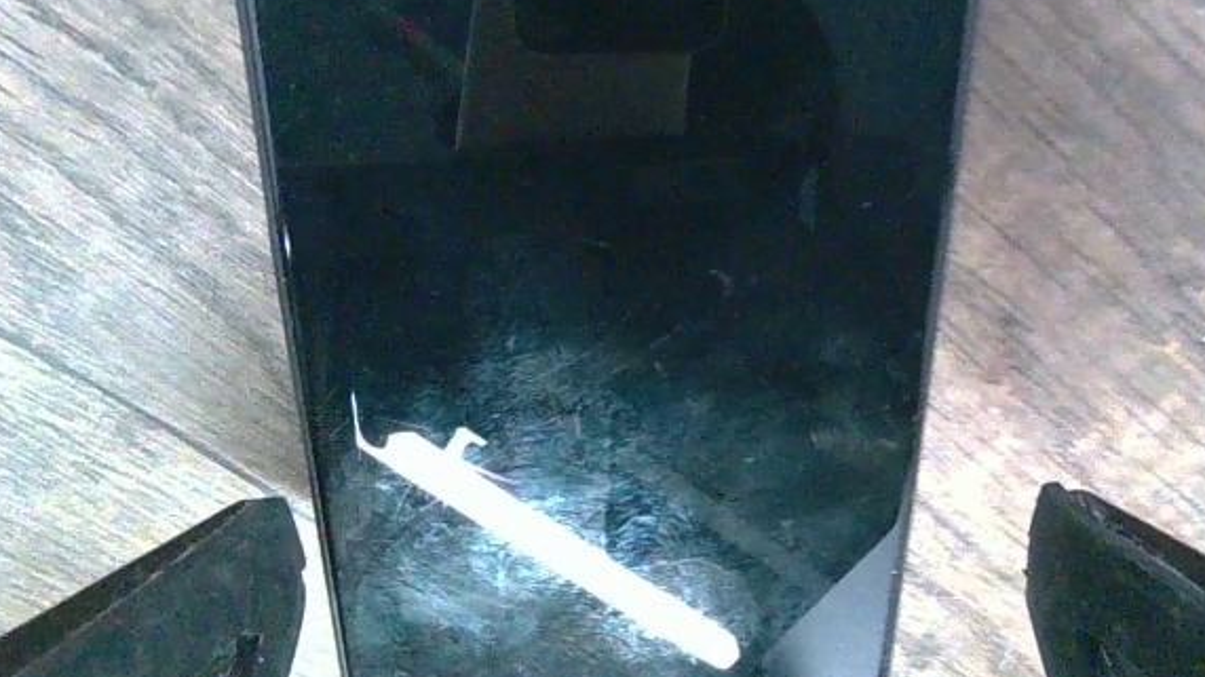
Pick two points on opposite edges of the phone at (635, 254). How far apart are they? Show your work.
Physical size ≈ 7.5 cm
Endpoints: (275, 254), (940, 254)
Size in pixels = 940 − 275 = 665 px
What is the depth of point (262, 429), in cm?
10.1
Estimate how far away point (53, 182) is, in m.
0.088
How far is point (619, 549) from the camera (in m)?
0.105
